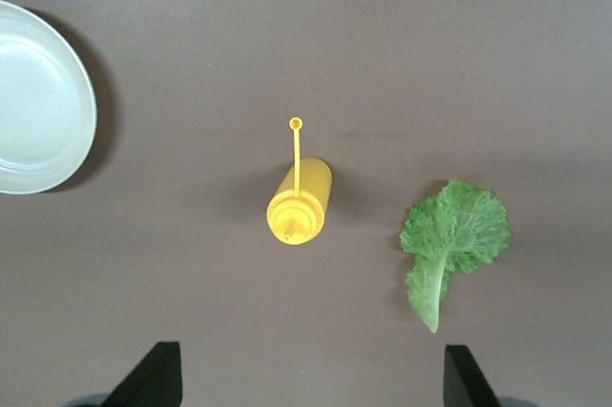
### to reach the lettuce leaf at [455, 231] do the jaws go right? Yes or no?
yes

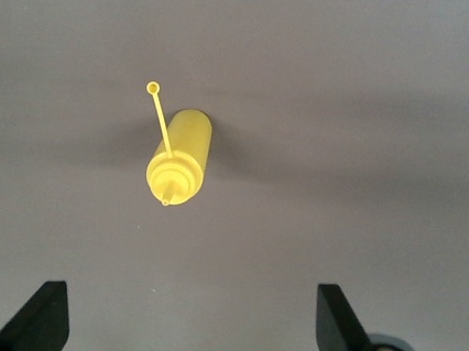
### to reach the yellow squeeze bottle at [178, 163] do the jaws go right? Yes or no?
no

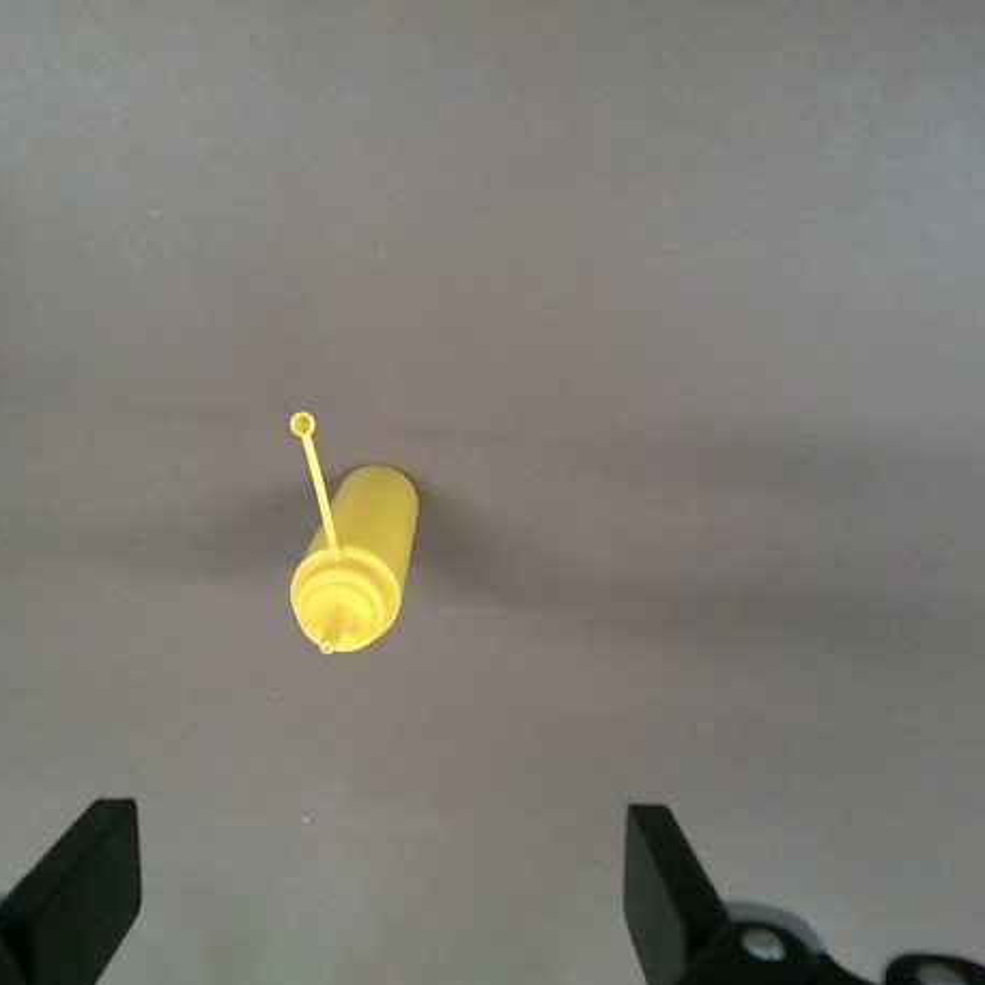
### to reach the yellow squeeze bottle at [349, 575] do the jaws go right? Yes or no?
no

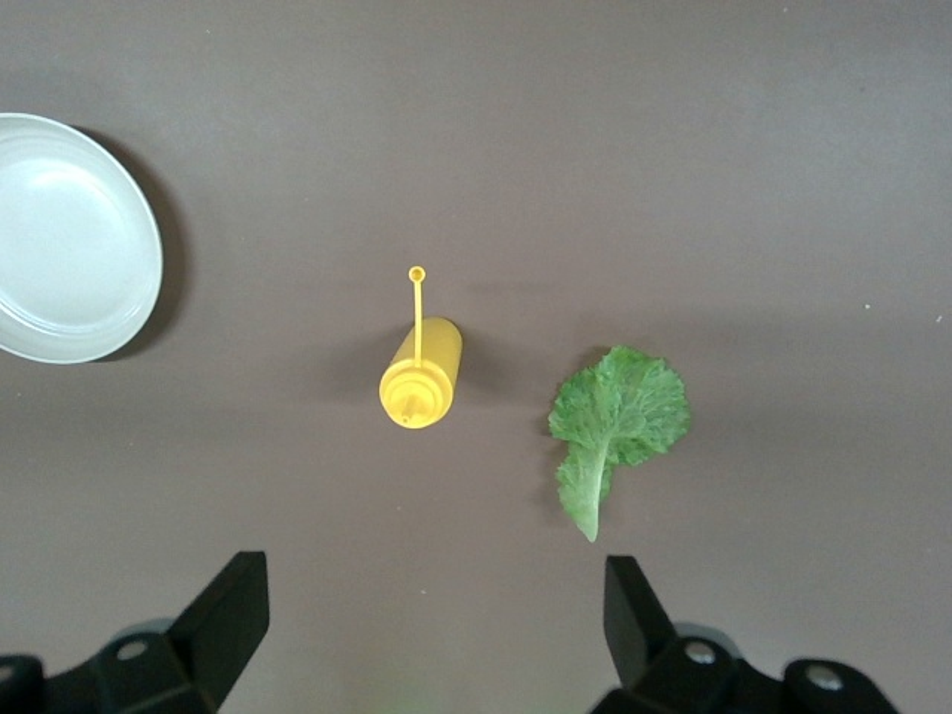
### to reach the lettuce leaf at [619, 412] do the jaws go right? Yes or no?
yes

